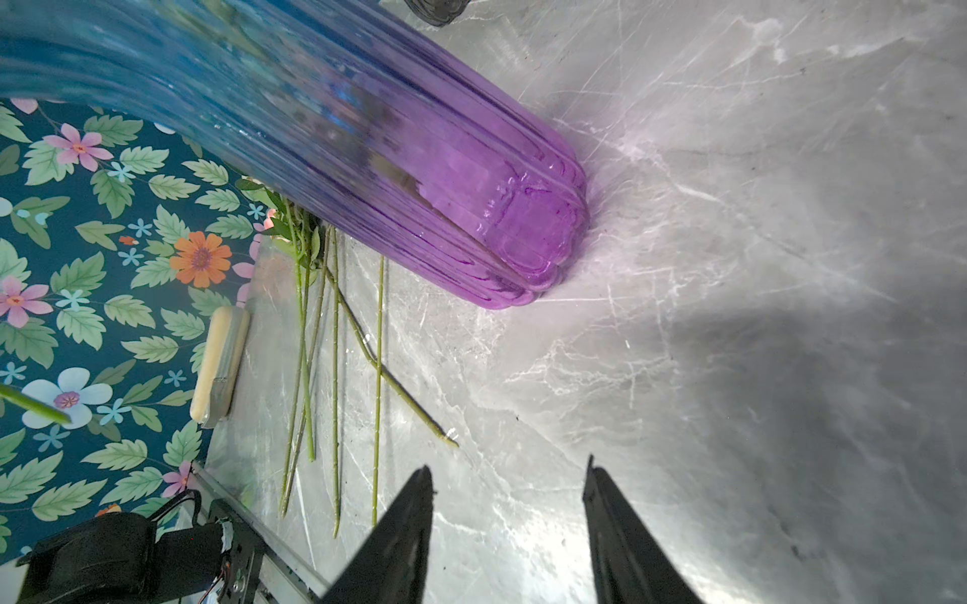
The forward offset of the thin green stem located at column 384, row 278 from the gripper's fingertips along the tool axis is 24.5 cm.
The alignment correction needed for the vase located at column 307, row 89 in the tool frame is 6.1 cm to the left and 9.3 cm up.
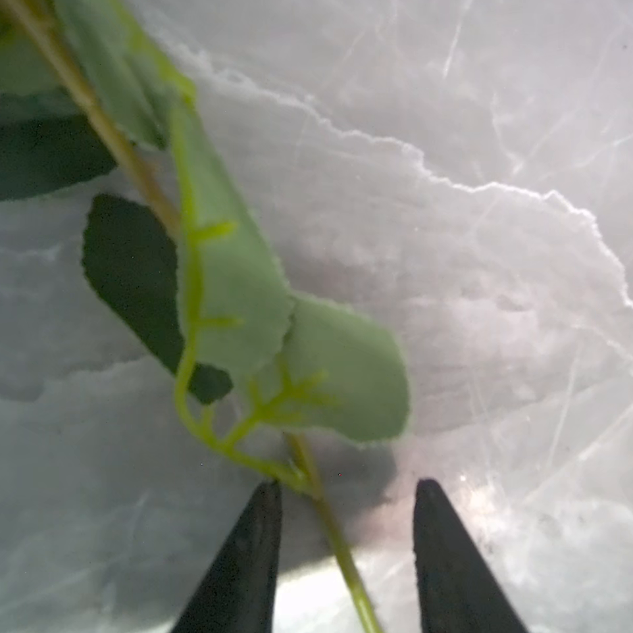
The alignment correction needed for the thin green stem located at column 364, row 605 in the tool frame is 0.4 cm to the right and 2.8 cm down.
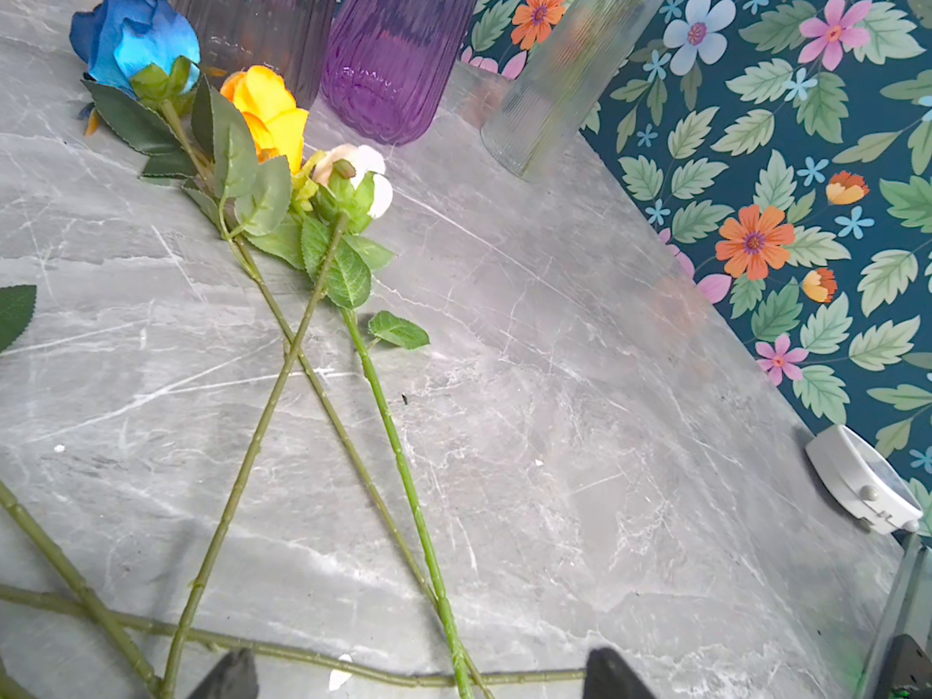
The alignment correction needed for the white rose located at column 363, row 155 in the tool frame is 3.6 cm to the left and 5.6 cm up.
